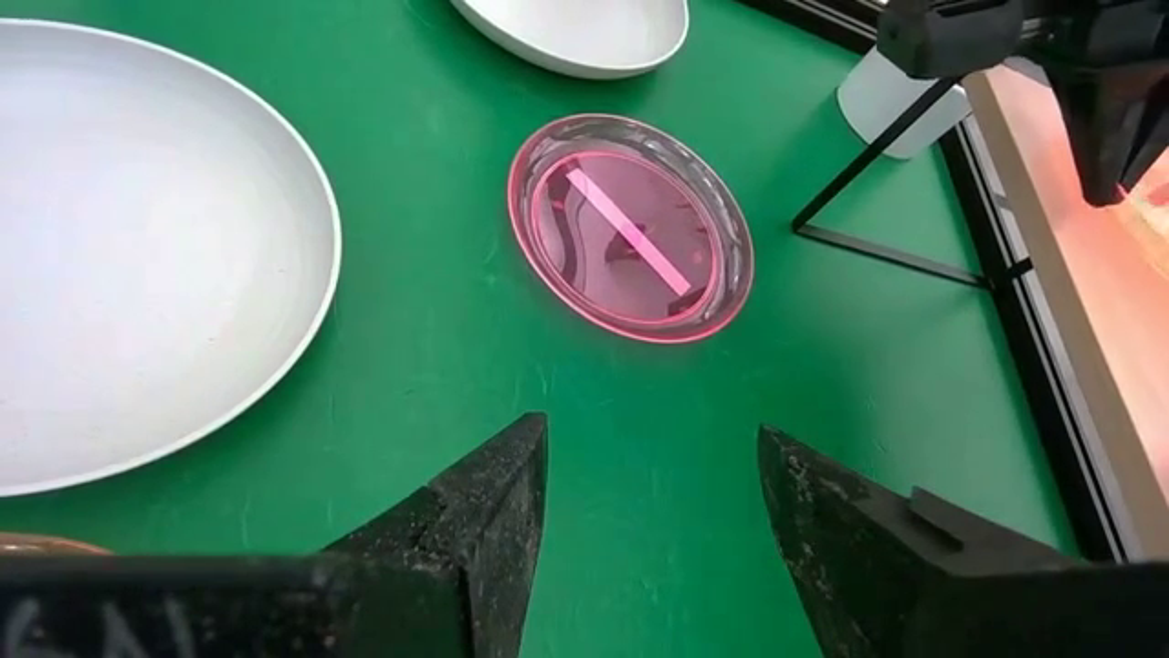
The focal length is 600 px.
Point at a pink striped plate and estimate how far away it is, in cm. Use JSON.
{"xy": [631, 227], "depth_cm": 35.0}
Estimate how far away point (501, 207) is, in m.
0.323
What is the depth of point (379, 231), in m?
0.288
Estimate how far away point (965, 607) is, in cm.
5.4
